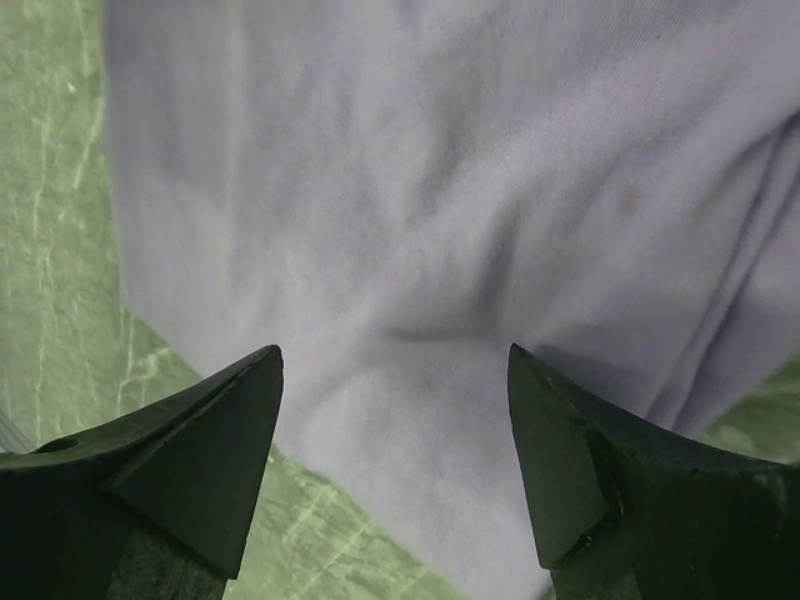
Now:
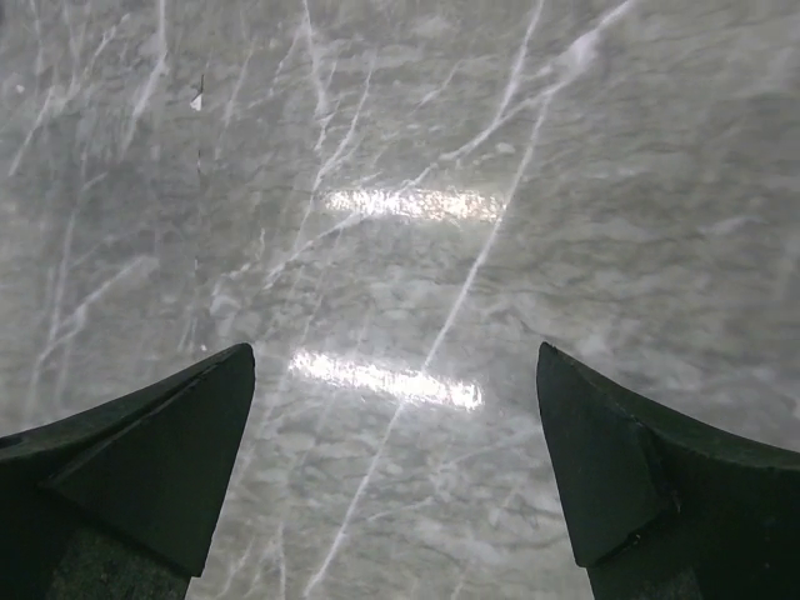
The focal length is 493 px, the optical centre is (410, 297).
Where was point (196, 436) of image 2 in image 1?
on the gripper
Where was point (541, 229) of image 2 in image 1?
hidden
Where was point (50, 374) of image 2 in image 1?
[131, 401]
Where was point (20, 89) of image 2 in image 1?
[71, 88]
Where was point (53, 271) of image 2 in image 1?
[123, 308]
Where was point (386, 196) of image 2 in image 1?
hidden
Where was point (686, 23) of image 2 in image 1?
out of view
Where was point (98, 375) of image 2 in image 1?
hidden
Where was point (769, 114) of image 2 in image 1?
out of view
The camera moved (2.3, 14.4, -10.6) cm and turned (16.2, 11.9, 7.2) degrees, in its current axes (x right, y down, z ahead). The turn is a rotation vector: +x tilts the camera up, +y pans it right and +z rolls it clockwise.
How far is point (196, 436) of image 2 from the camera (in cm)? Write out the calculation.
Match in image 1: it moves with the camera, so can't triangulate
Depth by eye: about 11.1 cm
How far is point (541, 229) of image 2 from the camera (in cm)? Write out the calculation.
Match in image 1: hidden, so can't triangulate
Depth by eye: about 24.2 cm
